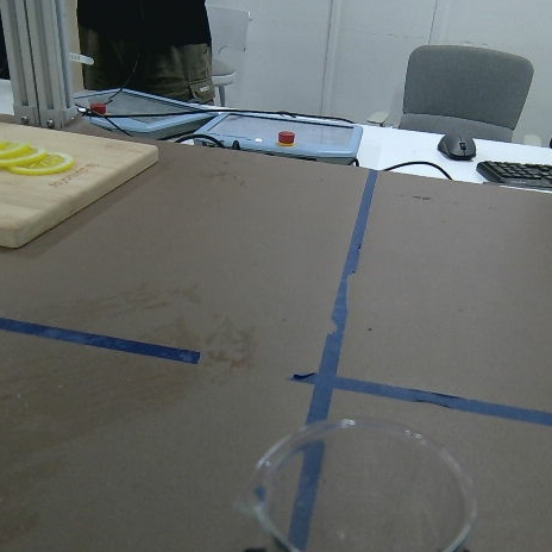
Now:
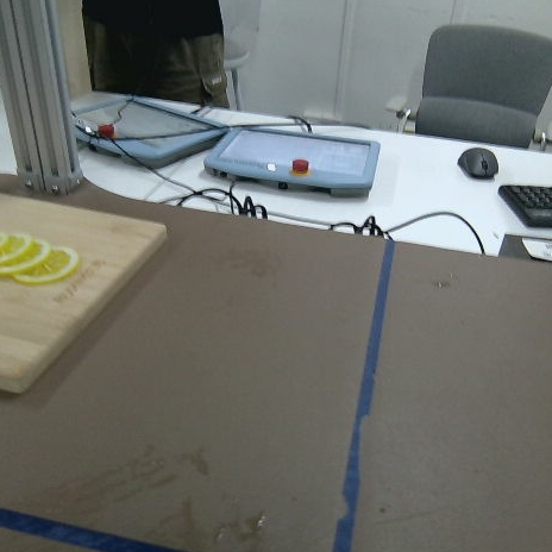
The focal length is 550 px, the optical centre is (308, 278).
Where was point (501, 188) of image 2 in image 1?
[479, 164]
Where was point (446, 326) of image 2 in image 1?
[428, 222]
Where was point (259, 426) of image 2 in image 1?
[250, 276]
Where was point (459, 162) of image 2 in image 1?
[439, 147]
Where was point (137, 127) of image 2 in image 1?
[127, 109]
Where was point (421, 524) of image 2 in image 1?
[407, 339]
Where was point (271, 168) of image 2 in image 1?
[258, 140]
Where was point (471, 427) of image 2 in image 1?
[453, 283]
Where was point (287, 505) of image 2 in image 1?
[277, 323]
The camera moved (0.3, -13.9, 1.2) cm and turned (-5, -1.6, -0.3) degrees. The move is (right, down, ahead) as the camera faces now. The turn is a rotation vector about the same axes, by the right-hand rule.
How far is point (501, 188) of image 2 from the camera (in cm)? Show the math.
Match in image 1: (479, 164)
Lens distortion: small
With the camera's turn undone = (479, 164) rotated by (5, 1.6, 0.3) degrees = (501, 113)
Disparity in y = 113 - 188 = -75 px
Pixels from centre = 113 - 278 = -165 px
Depth = (focal length * move down - pixels from centre * move ahead) / disparity = (550 * (-13.9) - (-165) * 1.2) / (-75) = (-7645 - (-198)) / (-75) = -7447 / (-75) = 99.3 cm
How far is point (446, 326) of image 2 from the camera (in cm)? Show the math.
Match in image 1: (428, 222)
Lens distortion: small
With the camera's turn undone = (428, 222) rotated by (5, 1.6, 0.3) degrees = (446, 173)
Disparity in y = 173 - 326 = -153 px
Pixels from centre = 173 - 278 = -105 px
Depth = (focal length * move down - pixels from centre * move ahead) / disparity = (550 * (-13.9) - (-105) * 1.2) / (-153) = (-7645 - (-126)) / (-153) = -7519 / (-153) = 49.1 cm
